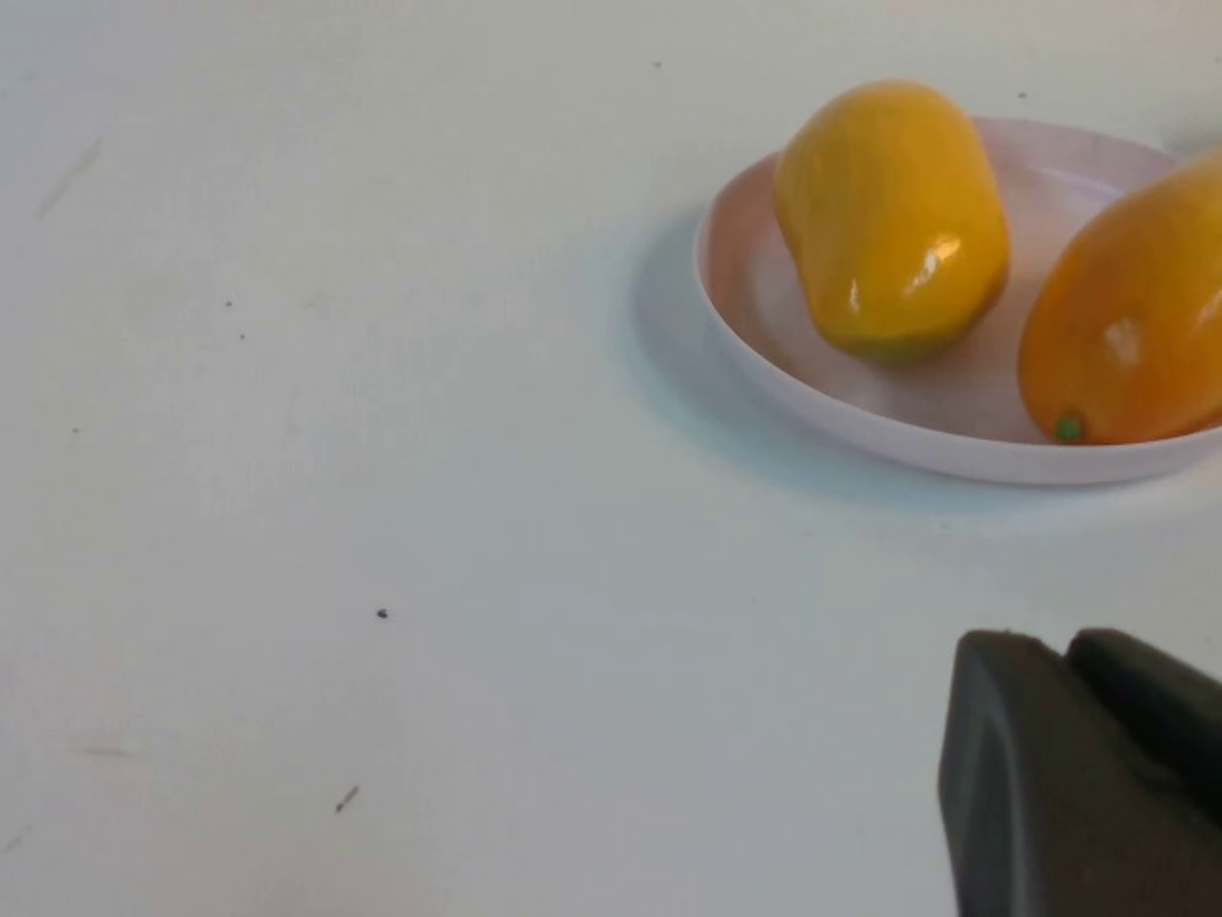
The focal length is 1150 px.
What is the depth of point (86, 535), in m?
0.309
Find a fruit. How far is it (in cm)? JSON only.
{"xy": [884, 186], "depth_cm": 30.6}
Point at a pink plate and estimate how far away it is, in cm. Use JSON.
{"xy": [948, 415], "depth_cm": 32.2}
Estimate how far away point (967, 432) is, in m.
0.317
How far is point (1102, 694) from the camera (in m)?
0.096
